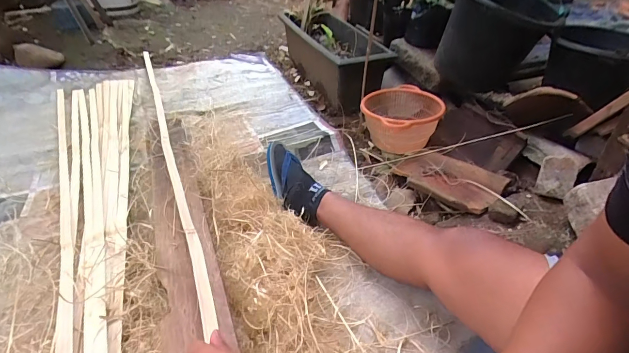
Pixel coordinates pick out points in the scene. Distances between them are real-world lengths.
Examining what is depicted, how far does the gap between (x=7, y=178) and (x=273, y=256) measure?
883 mm

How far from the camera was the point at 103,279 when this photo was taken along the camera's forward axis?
28.23 inches

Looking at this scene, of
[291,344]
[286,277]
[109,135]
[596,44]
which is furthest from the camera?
[109,135]

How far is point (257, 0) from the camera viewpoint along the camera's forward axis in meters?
2.085

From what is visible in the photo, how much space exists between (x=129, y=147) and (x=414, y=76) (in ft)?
3.189

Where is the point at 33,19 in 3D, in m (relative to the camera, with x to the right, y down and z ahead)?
(-1.291, -0.725, 1.705)

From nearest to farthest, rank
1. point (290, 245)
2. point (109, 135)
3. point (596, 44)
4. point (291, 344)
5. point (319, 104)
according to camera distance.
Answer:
point (291, 344) → point (290, 245) → point (596, 44) → point (109, 135) → point (319, 104)

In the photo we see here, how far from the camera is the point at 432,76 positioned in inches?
47.26

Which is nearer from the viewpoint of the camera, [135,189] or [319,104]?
[135,189]

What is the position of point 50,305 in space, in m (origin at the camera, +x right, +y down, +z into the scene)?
(-0.526, 0.257, 0.739)

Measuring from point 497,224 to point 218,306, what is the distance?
0.633 meters

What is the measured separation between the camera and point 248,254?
2.264ft

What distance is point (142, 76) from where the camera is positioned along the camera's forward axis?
1.459 metres

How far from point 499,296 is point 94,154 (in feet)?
3.679

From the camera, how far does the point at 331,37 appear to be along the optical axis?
57.57 inches

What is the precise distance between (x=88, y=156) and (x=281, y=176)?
60.7cm

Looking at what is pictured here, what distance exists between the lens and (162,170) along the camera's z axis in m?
0.908

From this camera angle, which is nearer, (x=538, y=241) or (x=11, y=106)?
(x=538, y=241)

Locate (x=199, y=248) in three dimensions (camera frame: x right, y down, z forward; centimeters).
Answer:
(-20.2, 12.8, 65.5)

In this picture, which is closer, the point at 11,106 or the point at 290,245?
the point at 290,245

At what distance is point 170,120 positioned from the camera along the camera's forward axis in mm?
1249

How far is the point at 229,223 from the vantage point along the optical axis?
782 millimetres

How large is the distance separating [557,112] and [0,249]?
54.39 inches
